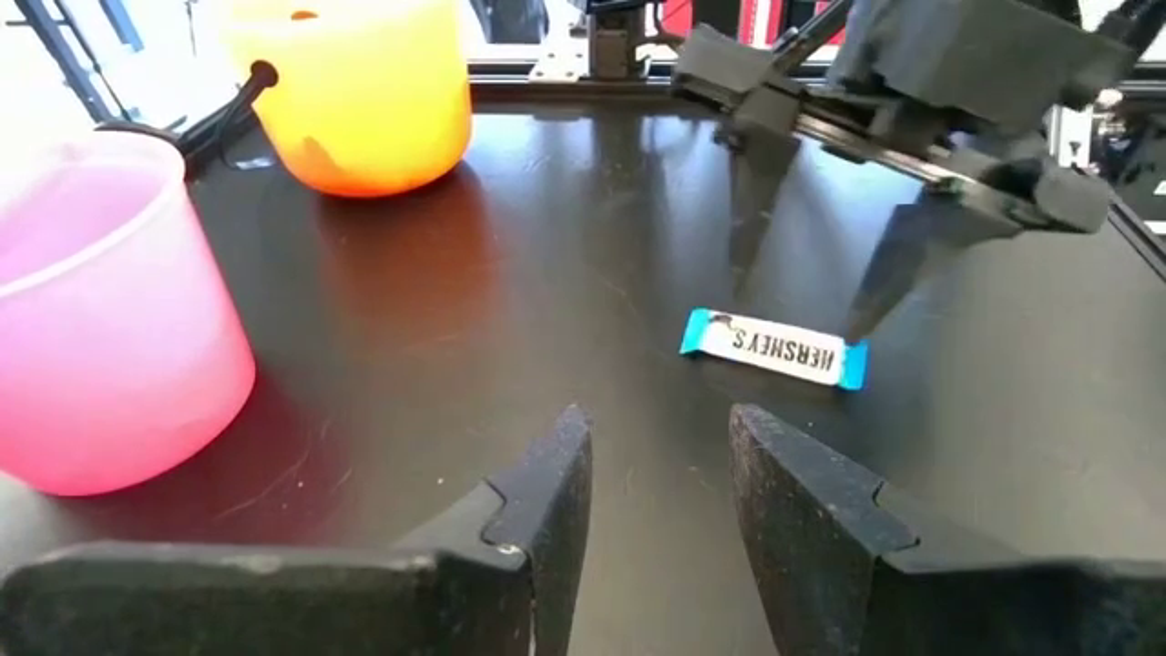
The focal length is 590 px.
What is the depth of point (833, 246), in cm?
38.3
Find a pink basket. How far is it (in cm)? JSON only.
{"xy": [128, 363], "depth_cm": 23.6}
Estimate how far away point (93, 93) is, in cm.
240.6
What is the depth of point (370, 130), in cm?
39.6
